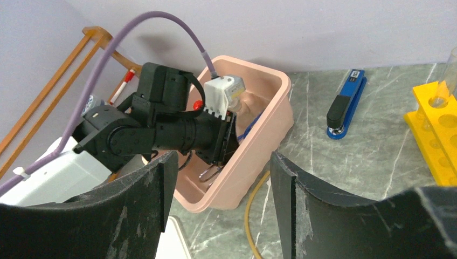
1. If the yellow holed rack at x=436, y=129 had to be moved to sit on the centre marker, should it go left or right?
left
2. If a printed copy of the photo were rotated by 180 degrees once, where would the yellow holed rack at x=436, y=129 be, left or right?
left
